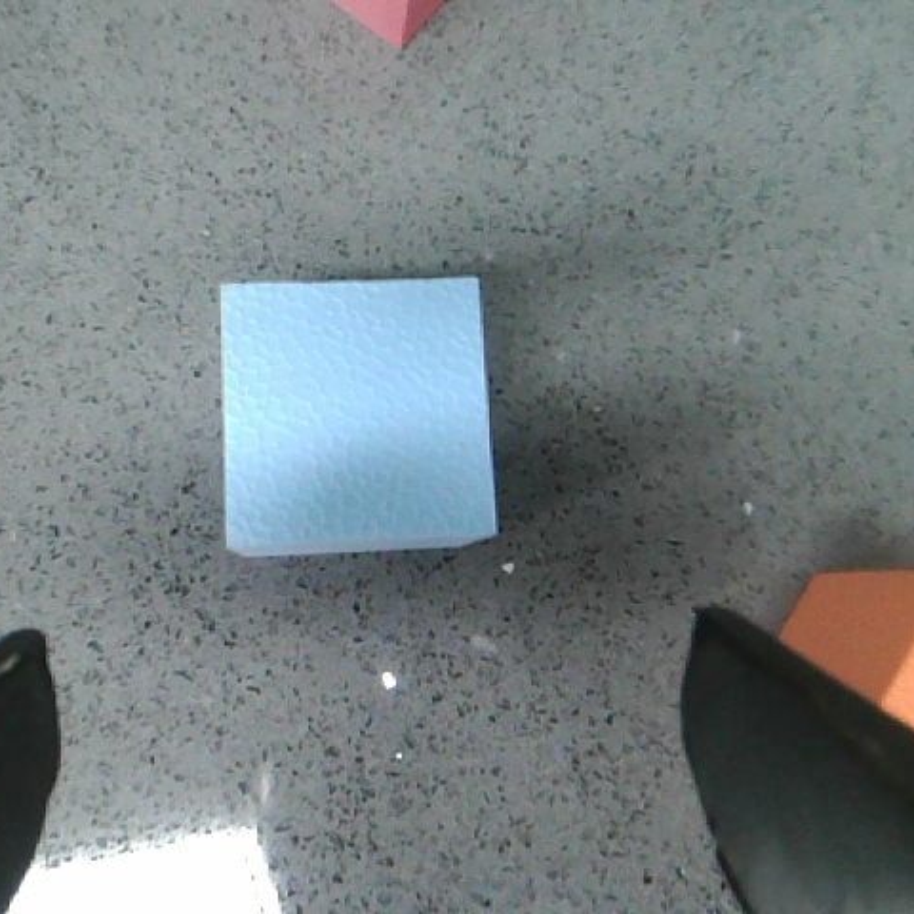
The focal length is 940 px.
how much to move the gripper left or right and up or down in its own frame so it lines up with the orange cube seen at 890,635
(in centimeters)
Right: 11.5 centimetres, down: 4.6 centimetres

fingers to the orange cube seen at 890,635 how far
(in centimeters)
About 15.1 centimetres

